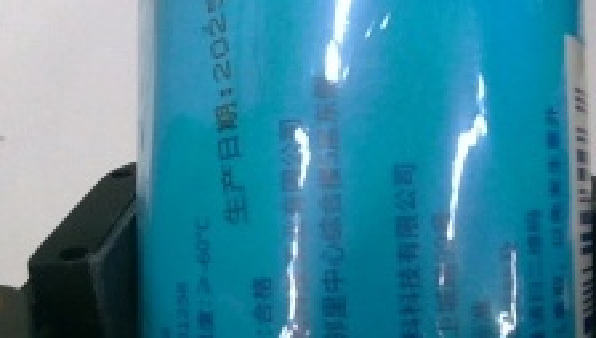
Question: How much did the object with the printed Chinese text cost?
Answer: The photo doesn't show what it cost, so I can't tell.

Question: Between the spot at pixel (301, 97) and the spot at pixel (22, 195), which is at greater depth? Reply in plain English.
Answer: I'd go with the spot at pixel (22, 195).

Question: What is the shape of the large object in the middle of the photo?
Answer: Roughly cylindrical

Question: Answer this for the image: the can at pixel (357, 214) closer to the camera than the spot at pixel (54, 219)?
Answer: Yes.

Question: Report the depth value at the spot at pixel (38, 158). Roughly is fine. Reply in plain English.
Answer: Maybe 266 millimeters.

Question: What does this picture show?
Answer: A close-up of a shiny blue, rounded object printed with dark Chinese text and a barcode at its right edge, with a black part beside it on the left and a pale surface behind.

